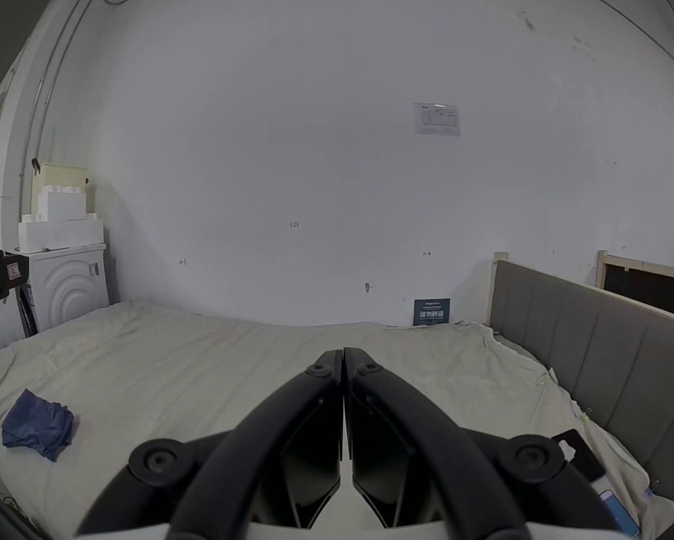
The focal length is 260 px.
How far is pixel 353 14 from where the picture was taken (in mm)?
931

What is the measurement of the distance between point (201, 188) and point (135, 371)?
0.921 metres

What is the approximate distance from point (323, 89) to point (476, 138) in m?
0.775

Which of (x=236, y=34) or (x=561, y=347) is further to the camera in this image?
(x=236, y=34)

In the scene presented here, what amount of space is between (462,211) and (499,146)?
0.395m

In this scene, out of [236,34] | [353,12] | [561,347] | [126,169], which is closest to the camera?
[561,347]

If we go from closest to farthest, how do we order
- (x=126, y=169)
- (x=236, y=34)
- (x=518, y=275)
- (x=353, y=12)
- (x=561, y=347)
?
(x=561, y=347)
(x=518, y=275)
(x=353, y=12)
(x=236, y=34)
(x=126, y=169)

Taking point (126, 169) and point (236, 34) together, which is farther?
point (126, 169)

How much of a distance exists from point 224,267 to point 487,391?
1219 millimetres

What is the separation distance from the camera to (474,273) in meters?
1.133

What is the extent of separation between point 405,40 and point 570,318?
1.397m

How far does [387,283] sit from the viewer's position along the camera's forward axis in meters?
1.182

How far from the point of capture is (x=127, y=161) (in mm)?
1206

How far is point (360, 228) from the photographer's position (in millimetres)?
1150

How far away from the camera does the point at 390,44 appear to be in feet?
3.134

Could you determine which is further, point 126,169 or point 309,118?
point 126,169

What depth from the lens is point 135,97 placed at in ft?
3.687

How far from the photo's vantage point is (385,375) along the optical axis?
85 millimetres

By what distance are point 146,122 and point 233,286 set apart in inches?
45.56

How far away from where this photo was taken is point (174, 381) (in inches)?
25.65

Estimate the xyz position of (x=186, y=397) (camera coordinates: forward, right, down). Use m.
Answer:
(0.595, -0.410, 0.358)

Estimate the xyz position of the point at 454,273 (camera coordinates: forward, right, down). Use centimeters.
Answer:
(114.4, 54.5, 2.8)

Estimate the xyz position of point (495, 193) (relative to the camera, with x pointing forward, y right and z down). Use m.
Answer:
(1.053, 0.754, -0.345)
